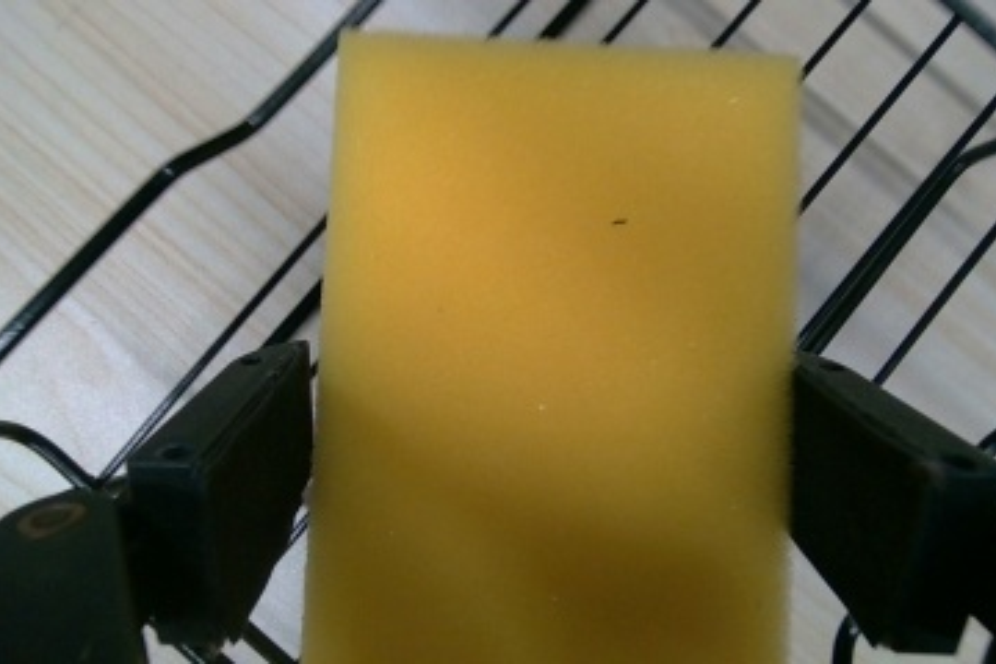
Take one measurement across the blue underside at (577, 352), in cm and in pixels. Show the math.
Real size ≈ 6.6 cm
Edges: (322, 347), (790, 357)
Size in the image = √((790 - 322)² + (357 - 347)²) = 468 px
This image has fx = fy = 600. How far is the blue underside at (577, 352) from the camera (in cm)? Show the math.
Depth = focal length · real size / size in the image = 600 · 6.6 / 468 = 8.5 cm
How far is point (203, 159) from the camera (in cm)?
15.1
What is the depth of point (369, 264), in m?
0.081
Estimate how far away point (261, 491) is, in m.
0.072
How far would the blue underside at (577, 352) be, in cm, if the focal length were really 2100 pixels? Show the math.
Depth = focal length · real size / size in the image = 2100 · 6.6 / 468 = 29.6 cm
